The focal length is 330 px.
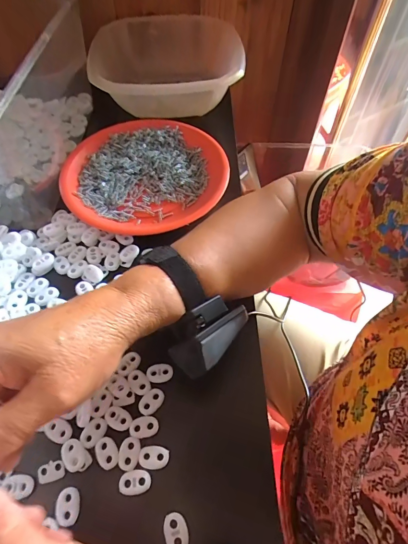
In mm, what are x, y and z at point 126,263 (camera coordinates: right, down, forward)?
(-81, -9, 343)

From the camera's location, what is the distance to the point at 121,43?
0.486 meters

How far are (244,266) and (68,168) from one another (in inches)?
10.24

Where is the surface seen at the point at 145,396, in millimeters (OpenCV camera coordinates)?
(-48, 104, 271)

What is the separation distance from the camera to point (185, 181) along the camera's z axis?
0.400 metres

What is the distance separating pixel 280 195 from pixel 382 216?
0.092 m

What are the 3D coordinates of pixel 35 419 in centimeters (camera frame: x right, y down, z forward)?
(-8.9, 7.8, 17.2)

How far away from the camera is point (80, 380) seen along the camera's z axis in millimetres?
184

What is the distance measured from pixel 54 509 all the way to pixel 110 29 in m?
0.572

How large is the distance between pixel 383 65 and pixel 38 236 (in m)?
0.704

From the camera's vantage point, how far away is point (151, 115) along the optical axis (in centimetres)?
46.0

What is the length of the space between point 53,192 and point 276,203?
0.252 metres

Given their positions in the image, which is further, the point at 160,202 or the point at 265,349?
the point at 265,349

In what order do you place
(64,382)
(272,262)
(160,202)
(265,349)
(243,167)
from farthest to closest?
(243,167), (265,349), (160,202), (272,262), (64,382)

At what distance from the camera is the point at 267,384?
19.90 inches

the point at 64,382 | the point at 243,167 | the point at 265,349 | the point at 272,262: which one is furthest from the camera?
the point at 243,167

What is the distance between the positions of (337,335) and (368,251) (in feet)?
0.857

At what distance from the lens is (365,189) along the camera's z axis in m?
0.242

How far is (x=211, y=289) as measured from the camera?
0.839 feet

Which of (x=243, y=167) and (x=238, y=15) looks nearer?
(x=238, y=15)

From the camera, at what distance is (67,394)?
179 millimetres

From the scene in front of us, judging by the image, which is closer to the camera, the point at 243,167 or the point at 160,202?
the point at 160,202

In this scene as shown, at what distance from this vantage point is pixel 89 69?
42.5 cm
